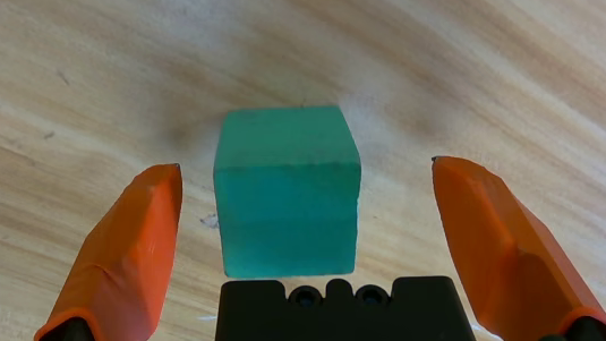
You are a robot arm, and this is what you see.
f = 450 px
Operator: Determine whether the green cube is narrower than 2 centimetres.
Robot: No.
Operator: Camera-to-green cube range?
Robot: 12.6 centimetres.
